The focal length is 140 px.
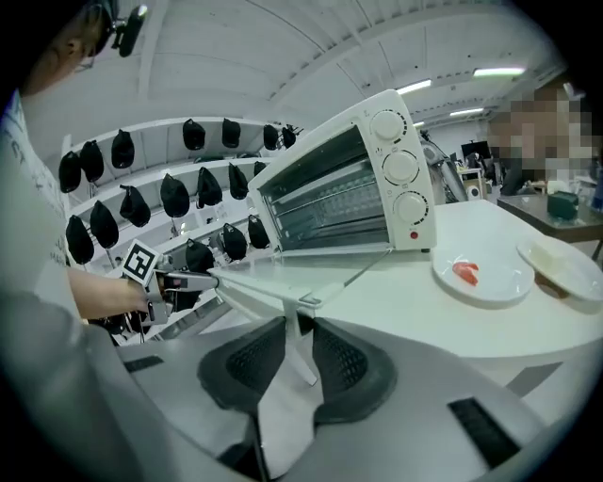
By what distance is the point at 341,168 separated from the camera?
0.26m

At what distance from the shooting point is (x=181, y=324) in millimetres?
1011

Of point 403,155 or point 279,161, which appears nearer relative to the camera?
point 403,155

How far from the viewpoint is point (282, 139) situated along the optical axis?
4.432 feet

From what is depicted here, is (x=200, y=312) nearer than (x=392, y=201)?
No

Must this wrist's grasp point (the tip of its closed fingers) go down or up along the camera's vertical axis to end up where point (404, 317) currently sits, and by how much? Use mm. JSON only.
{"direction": "down", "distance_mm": 27}

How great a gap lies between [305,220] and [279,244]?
0.15m

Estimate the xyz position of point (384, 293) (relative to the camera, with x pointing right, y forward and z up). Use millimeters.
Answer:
(113, 172, -66)

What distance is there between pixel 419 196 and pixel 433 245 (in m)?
0.08

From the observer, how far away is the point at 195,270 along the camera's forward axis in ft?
2.19

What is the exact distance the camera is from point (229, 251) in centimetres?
87.4

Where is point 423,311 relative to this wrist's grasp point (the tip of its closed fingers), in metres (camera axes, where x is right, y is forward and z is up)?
(0.142, 0.013, -0.020)

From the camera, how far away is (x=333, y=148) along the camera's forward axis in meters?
0.24

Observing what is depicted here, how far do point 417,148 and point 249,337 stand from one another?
10.69 inches

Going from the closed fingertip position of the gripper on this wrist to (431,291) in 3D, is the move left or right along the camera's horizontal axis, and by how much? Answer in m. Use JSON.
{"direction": "right", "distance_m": 0.169}

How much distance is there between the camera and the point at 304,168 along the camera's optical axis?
12.16 inches

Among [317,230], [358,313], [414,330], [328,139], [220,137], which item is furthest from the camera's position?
[220,137]

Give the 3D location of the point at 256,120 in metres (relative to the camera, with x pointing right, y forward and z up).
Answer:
(-0.713, 1.772, 1.991)

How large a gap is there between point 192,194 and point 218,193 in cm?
57.3

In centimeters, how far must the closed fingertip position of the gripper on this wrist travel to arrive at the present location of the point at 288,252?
31.1

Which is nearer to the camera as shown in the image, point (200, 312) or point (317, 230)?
point (317, 230)

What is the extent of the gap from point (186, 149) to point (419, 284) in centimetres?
170.6

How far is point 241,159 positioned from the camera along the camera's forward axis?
3.199ft

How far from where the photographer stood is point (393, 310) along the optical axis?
0.466ft

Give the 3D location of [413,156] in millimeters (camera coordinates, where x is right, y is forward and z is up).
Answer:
(151, 144, 119)

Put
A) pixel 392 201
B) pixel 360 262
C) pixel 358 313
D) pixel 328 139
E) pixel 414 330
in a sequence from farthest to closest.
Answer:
pixel 360 262
pixel 328 139
pixel 392 201
pixel 358 313
pixel 414 330

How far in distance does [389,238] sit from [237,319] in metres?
1.40
